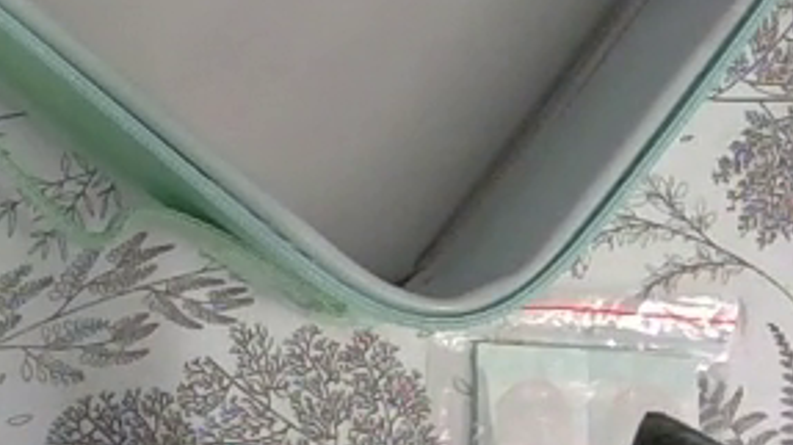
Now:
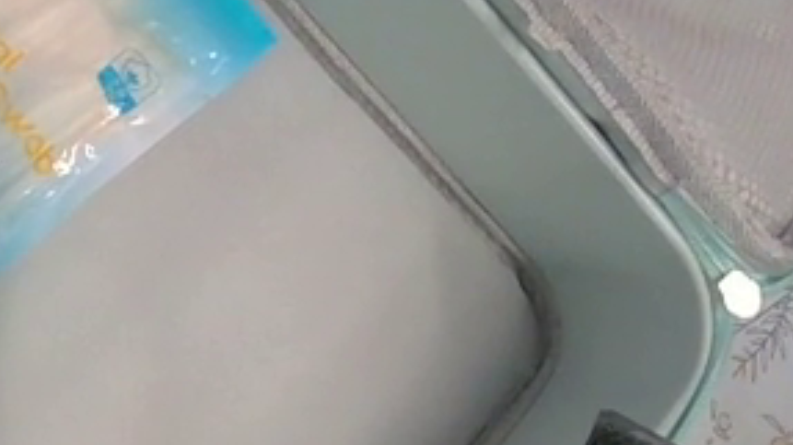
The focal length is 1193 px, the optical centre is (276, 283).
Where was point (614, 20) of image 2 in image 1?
out of view
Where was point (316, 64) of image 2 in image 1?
out of view
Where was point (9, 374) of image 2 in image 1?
out of view
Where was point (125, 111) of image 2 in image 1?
out of view
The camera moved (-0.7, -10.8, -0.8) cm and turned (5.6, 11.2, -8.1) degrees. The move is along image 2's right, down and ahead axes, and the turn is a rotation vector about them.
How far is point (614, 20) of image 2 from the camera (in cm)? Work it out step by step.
Match in image 1: out of view, so can't triangulate
Depth by eye ~ 30.7 cm
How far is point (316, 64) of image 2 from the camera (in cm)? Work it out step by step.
Match in image 1: out of view, so can't triangulate
Depth by eye ~ 36.5 cm
